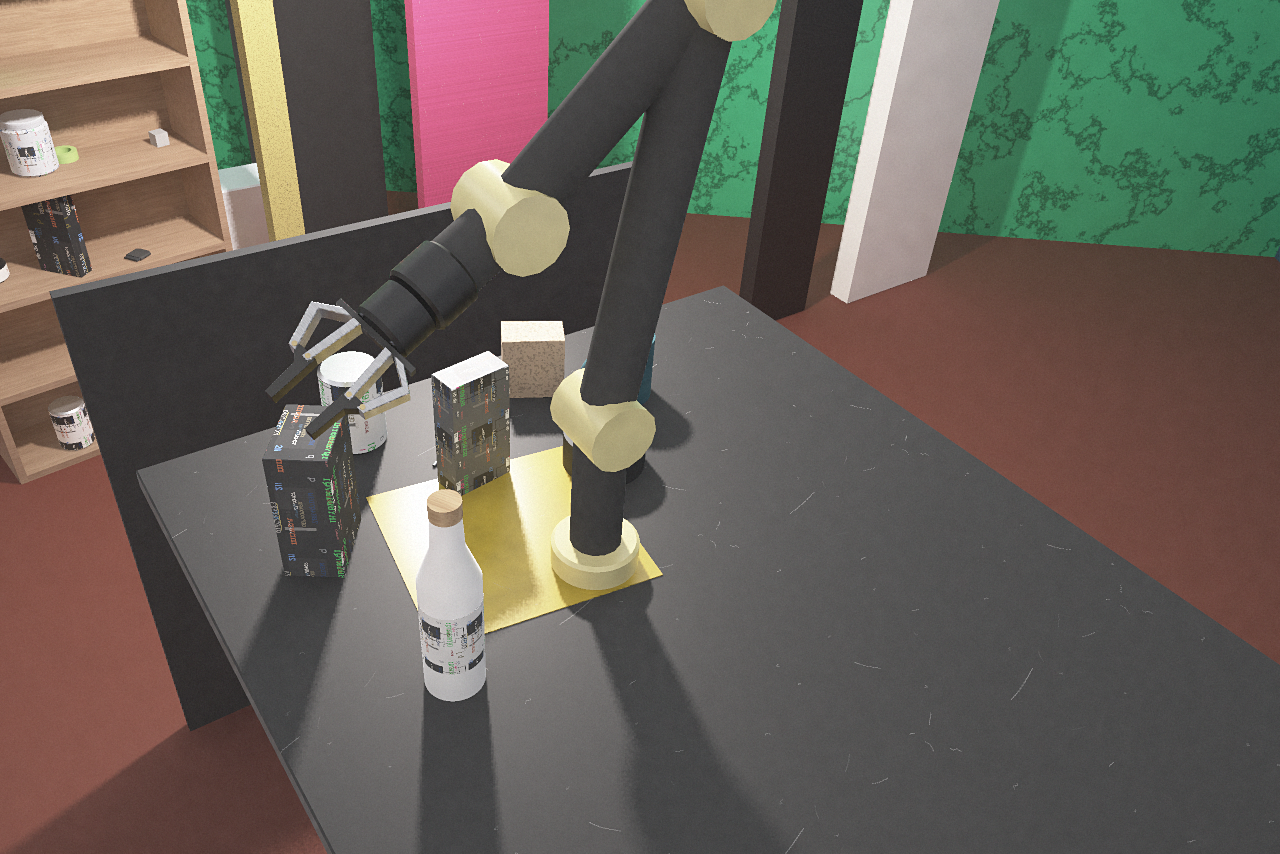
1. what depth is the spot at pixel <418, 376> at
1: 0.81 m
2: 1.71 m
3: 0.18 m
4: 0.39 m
2: 1.71 m
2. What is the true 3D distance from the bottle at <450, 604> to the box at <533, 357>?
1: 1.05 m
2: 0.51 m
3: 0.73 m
2: 0.51 m
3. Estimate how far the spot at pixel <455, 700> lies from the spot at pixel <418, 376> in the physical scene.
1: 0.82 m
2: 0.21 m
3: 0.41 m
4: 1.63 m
1: 0.82 m
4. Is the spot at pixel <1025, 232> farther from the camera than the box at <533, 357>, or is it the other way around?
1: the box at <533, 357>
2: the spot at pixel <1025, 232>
2: the spot at pixel <1025, 232>
